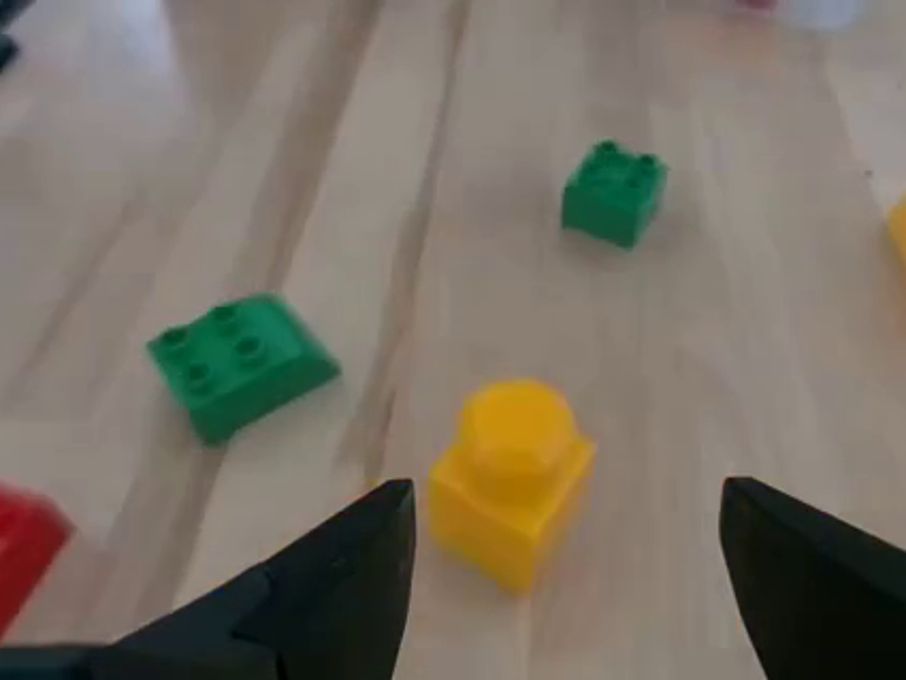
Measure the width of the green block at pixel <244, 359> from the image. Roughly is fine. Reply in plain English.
I'd put it at 40 millimetres.

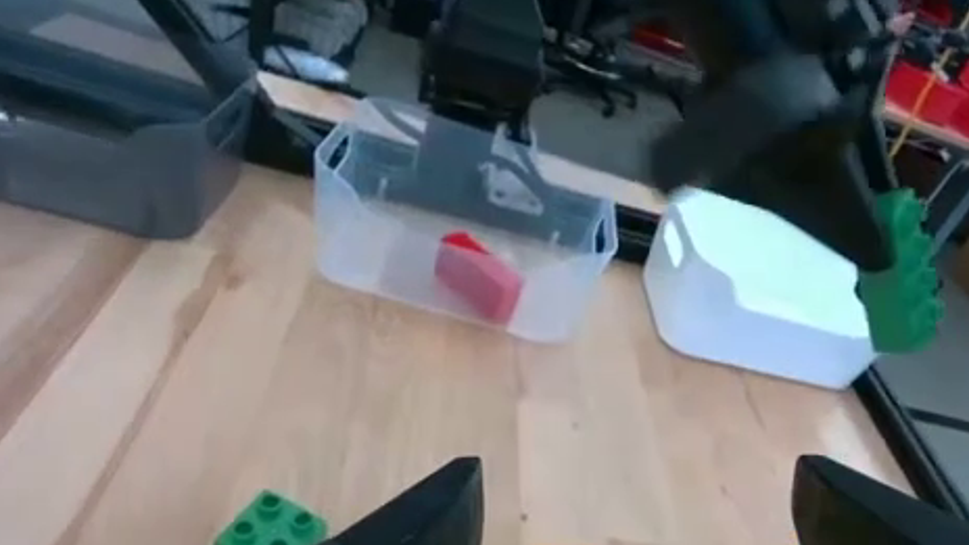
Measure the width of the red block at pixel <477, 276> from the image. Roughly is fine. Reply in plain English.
I'd put it at 34 millimetres.

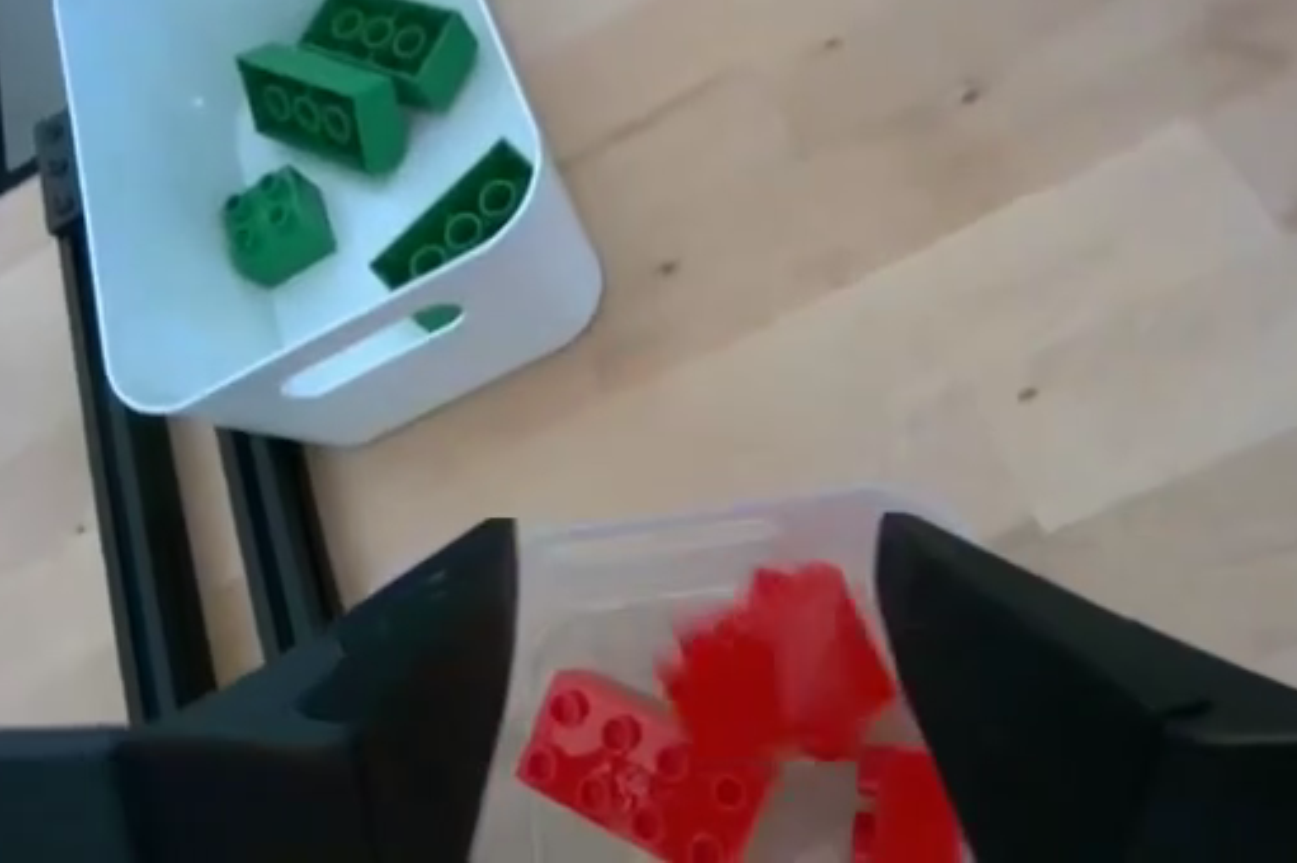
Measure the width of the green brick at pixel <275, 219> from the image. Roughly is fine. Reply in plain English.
I'd put it at 42 millimetres.

